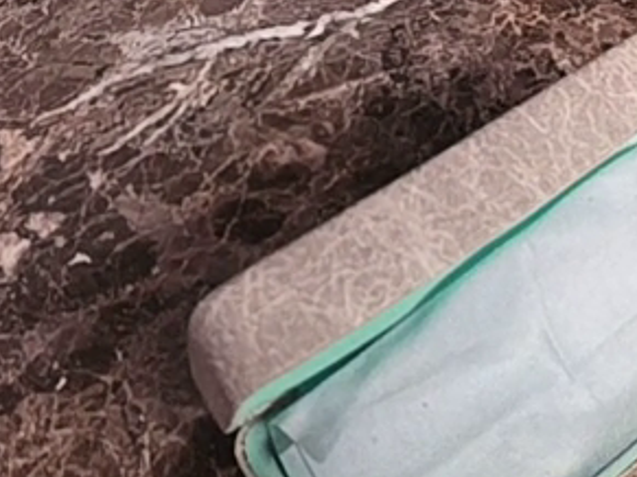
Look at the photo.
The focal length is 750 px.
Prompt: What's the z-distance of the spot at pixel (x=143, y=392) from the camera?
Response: 0.186 m

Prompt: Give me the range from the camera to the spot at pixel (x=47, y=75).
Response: 0.225 m

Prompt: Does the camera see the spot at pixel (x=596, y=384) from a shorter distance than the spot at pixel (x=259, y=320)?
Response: no

